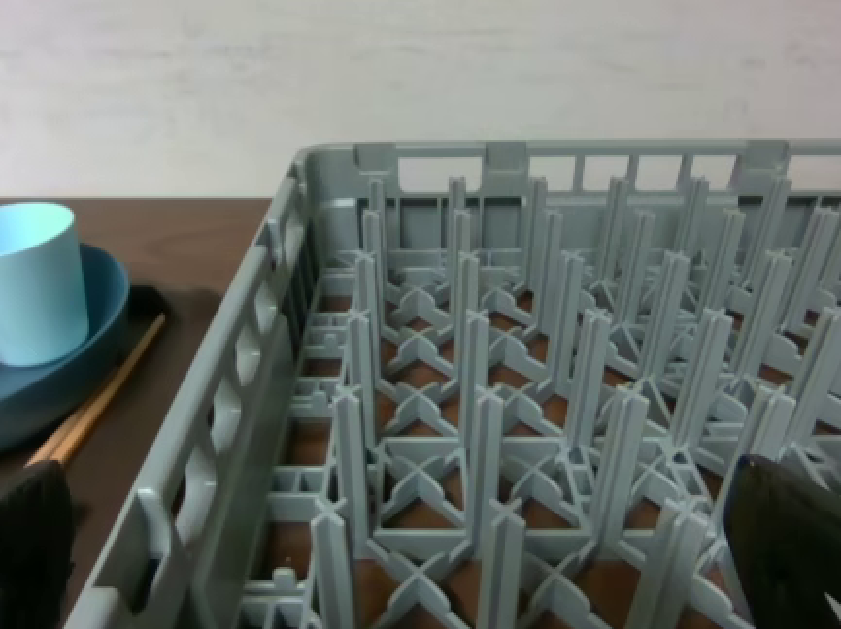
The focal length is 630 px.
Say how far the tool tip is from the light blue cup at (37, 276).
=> The straight-line distance between the gripper tips and the light blue cup at (37, 276) is 32.9cm.
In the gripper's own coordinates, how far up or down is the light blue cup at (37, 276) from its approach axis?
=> The TCP, moving up or down in the gripper frame to center on the light blue cup at (37, 276), needs to go 7.1cm down.
